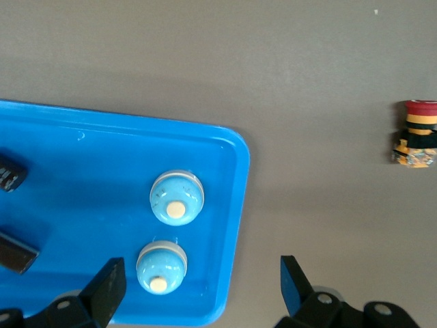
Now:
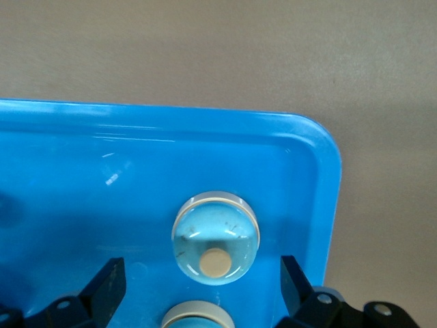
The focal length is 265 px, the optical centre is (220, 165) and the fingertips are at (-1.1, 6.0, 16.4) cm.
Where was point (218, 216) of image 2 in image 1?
[179, 183]
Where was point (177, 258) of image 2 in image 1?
[152, 208]
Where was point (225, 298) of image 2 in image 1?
[181, 239]
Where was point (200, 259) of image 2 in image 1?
[167, 207]
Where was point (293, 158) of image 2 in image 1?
[225, 151]
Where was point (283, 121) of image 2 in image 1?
[216, 130]
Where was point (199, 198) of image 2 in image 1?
[168, 173]
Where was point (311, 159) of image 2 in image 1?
[233, 153]
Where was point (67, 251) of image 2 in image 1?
[77, 205]
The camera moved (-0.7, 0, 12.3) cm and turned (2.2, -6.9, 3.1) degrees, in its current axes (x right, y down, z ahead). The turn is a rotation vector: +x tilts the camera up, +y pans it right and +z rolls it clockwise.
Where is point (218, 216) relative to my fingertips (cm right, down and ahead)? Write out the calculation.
In image 1: (179, 183)
Lens distortion: small
With the camera's turn undone = (179, 183) rotated by (-2.2, 6.9, -3.1) degrees = (212, 194)
Disparity in y = 194 - 216 = -22 px
Pixels from centre = 194 - 165 = 29 px
Depth = (focal length · move down - pixels from centre · move ahead) / disparity = (265 · 0 - 29 · 12.3) / (-22) = (0 - 356.7) / (-22) = -356.7 / (-22) = 16.2 cm
Right of the camera = (x - centre x) · depth / focal length = (218 - 220) · 16.2 / 265 = -0.1 cm
Down from the camera = (y - centre y) · depth / focal length = (216 - 165) · 16.2 / 265 = 3.1 cm
Offset = (right, down, depth) - fingertips = (-0.1, 3.1, 16.2) - (-1.1, 6.0, 16.4) = (1.0, -2.9, -0.2) cm
If I closed now, would that point be between the fingertips? no
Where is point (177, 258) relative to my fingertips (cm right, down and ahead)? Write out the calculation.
In image 1: (152, 208)
Lens distortion: small
With the camera's turn undone = (152, 208) rotated by (-2.2, 6.9, -3.1) degrees = (187, 220)
Disparity in y = 220 - 258 = -38 px
Pixels from centre = 220 - 165 = 55 px
Depth = (focal length · move down - pixels from centre · move ahead) / disparity = (265 · 0 - 55 · 12.3) / (-38) = (0 - 676.5) / (-38) = -676.5 / (-38) = 17.8 cm
Right of the camera = (x - centre x) · depth / focal length = (177 - 220) · 17.8 / 265 = -2.9 cm
Down from the camera = (y - centre y) · depth / focal length = (258 - 165) · 17.8 / 265 = 6.2 cm
Offset = (right, down, depth) - fingertips = (-2.9, 6.2, 17.8) - (-1.1, 6.0, 16.4) = (-1.8, 0.2, 1.4) cm
If I closed now, would that point be between the fingertips? maybe
